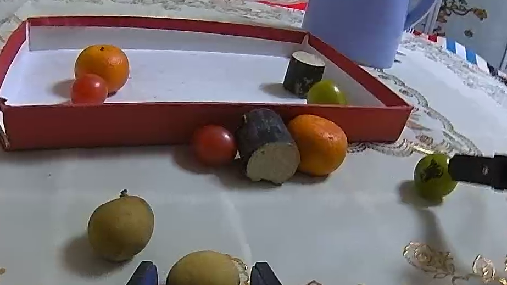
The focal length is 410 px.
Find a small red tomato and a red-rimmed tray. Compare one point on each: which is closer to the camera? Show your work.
Small red tomato: at (215, 146), depth ~ 24.6 cm
Red-rimmed tray: at (196, 74), depth ~ 37.3 cm
Compare the depths: 24.6 < 37.3
Answer: small red tomato
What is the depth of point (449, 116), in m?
0.422
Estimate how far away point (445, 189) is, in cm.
25.4
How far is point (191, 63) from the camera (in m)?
0.392
